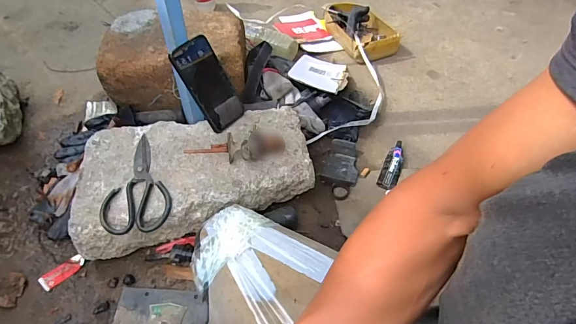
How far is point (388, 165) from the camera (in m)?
0.76
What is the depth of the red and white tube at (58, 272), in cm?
64.1
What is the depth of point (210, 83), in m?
0.67
